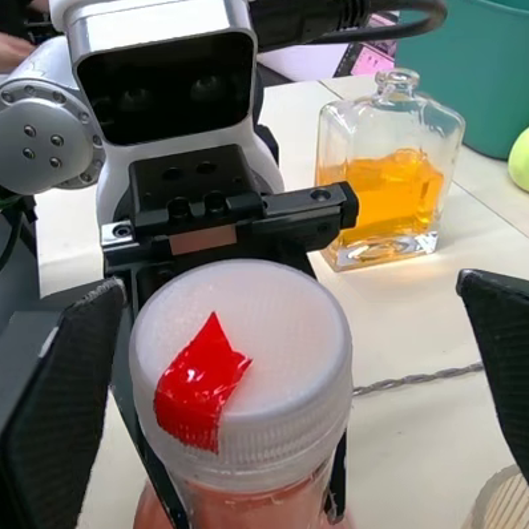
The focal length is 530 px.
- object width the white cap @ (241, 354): 0.034 m
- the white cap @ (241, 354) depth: 0.081 m
